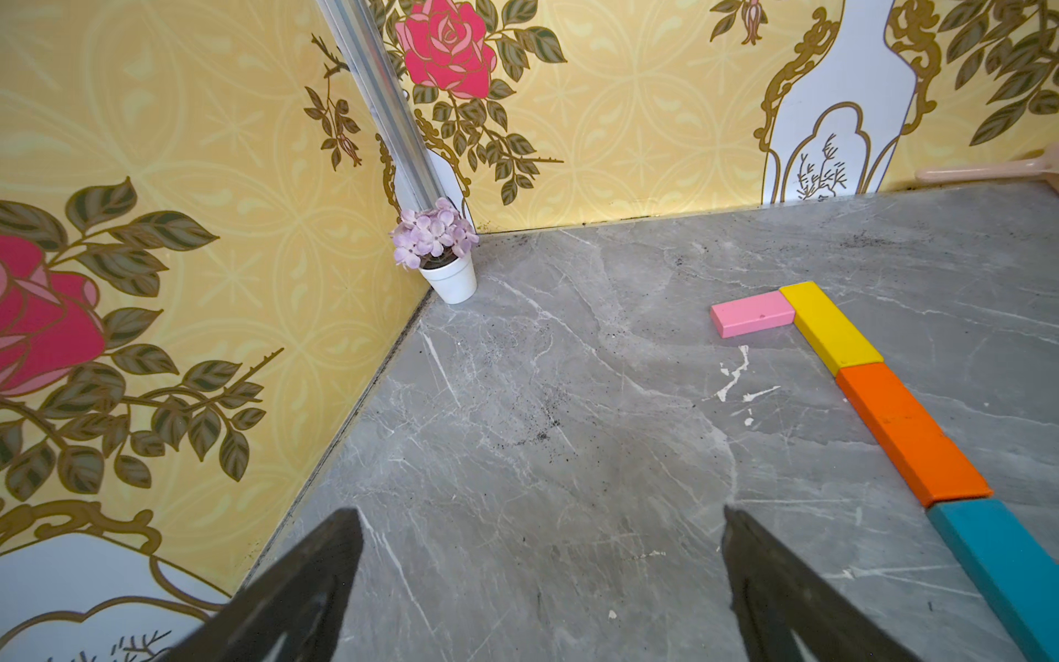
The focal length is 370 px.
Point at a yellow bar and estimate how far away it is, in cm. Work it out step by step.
Position in the image: (844, 348)
Edge pixels: (786, 286), (857, 365)
Size in pixels = √((857 - 786)² + (365 - 286)²) = 106 px
True size ≈ 8.6 cm
Depth = focal length × true size / size in pixels = 370 × 8.6 / 106 = 30.0 cm
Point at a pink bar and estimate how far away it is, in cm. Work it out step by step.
Position in the image: (744, 315)
Edge pixels: (714, 323), (790, 305)
Size in pixels = √((790 - 714)² + (323 - 305)²) = 78 px
True size ≈ 6.5 cm
Depth = focal length × true size / size in pixels = 370 × 6.5 / 78 = 30.8 cm
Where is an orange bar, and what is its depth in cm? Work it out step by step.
Position in the image: (939, 472)
Edge pixels: (888, 455), (932, 418)
Size in pixels = √((932 - 888)² + (455 - 418)²) = 57 px
True size ≈ 3.6 cm
Depth = focal length × true size / size in pixels = 370 × 3.6 / 57 = 23.4 cm
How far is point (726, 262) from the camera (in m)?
0.404
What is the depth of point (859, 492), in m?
0.228
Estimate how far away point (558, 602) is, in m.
0.230
